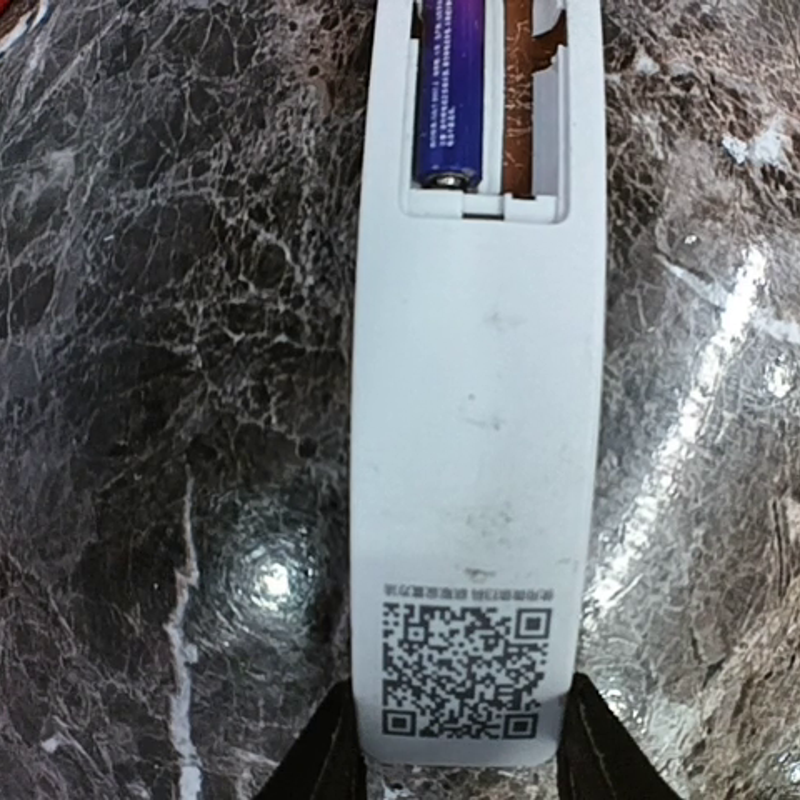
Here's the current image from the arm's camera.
From fingertips to the purple battery at (454,24), what's the distance?
(1) 11.4 cm (2) 18.3 cm
Answer: (1)
